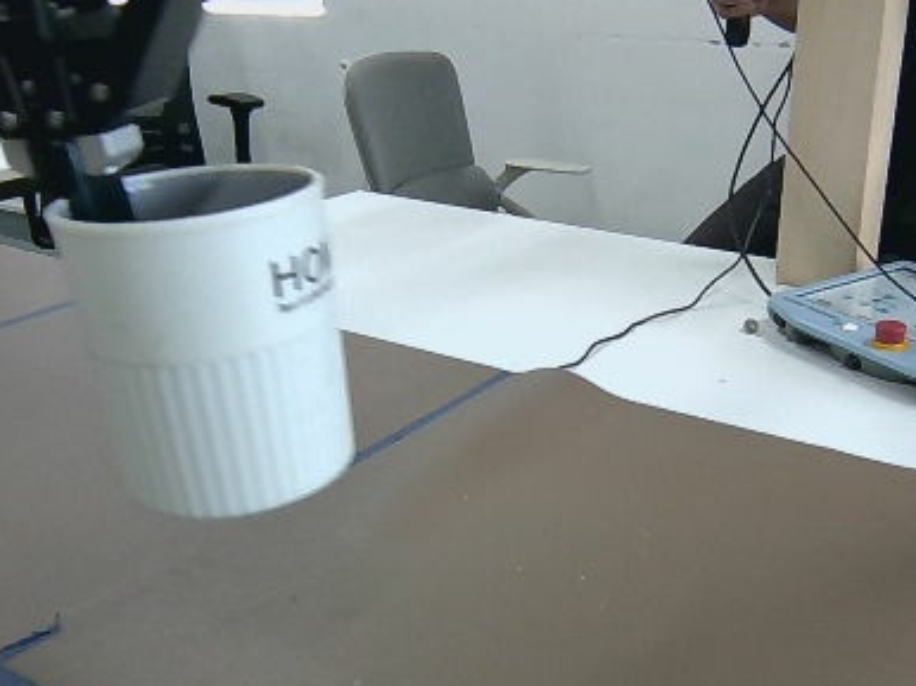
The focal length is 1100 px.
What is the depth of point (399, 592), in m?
0.54
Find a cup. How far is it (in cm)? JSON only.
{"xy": [207, 312], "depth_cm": 30.2}
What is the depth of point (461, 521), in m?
0.60
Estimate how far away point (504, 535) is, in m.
0.58
